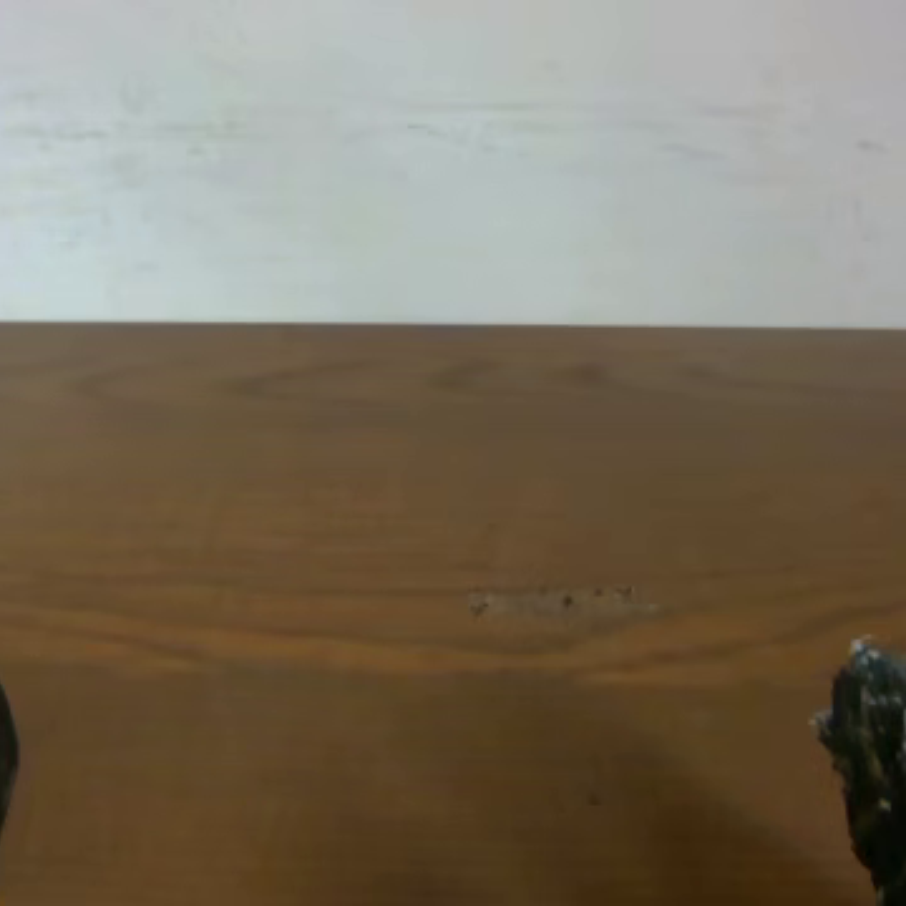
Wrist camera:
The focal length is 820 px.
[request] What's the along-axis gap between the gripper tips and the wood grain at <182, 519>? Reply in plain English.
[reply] The remaining forward travel before the fingers are even with the wood grain at <182, 519> is 28.4 cm.
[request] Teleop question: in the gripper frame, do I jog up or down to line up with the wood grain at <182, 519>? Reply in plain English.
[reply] In gripper coordinates, the vertical direction toward the wood grain at <182, 519> is down.
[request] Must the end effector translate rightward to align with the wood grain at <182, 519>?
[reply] No.
